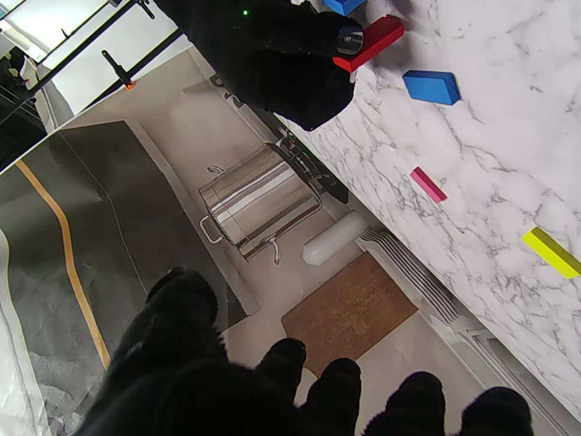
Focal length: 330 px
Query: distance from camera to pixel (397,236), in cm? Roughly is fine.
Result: Roughly 65 cm.
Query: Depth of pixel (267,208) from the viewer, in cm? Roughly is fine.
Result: Roughly 83 cm.
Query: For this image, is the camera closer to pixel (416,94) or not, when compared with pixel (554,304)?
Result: yes
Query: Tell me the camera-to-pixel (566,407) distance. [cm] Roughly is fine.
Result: Its depth is about 49 cm.
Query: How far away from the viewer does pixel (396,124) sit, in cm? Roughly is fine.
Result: Around 32 cm.
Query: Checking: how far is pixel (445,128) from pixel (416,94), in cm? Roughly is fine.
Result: About 4 cm, straight-line.
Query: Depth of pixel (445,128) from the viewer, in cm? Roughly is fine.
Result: Estimated at 25 cm.
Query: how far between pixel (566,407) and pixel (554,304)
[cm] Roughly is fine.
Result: About 35 cm, straight-line.
